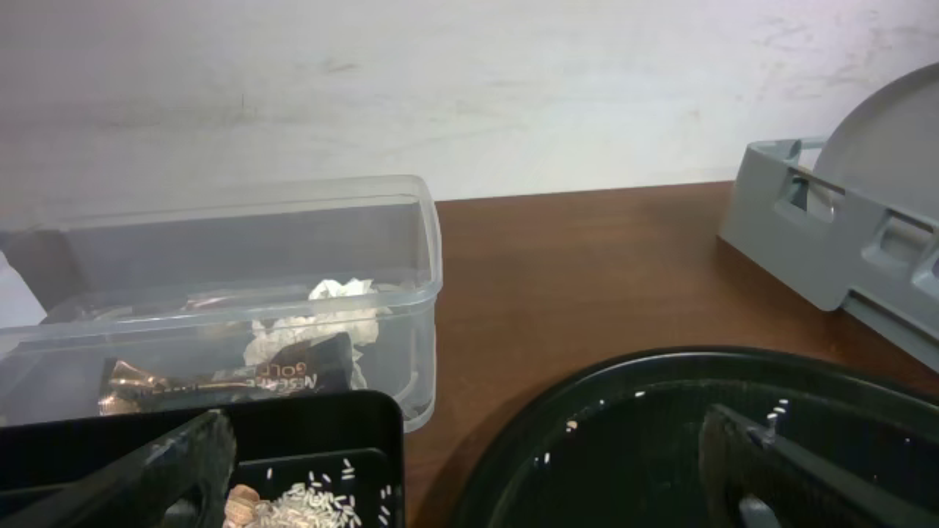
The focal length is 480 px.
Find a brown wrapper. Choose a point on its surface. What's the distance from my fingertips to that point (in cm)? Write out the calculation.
Where the fingertips would meet: pixel (465, 434), depth ≈ 9.5 cm
Brown wrapper: pixel (311, 367), depth ≈ 28.3 cm
Forward = object depth − fingertip depth = 28.3 − 9.5 = 18.8 cm
Right of the fingertips ≈ -9.3 cm
Down from the fingertips ≈ 2.7 cm
Total distance = √(forward² + right² + down²) = √(18.8² + (-9.3)² + 2.7²) = 21.1 cm
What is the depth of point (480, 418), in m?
0.313
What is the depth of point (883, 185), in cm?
39.0
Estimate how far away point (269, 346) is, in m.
0.270
